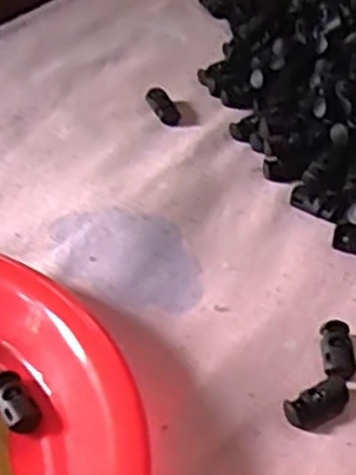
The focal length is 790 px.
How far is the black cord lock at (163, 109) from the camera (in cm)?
47.5
